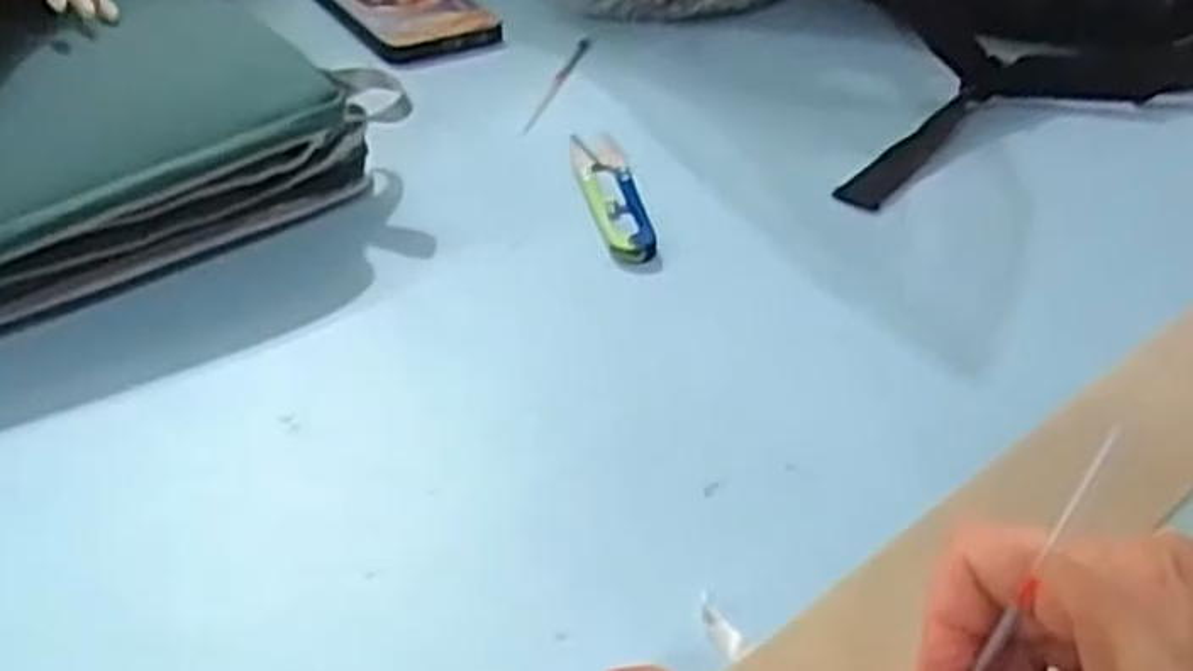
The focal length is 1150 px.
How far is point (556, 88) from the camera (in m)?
0.650
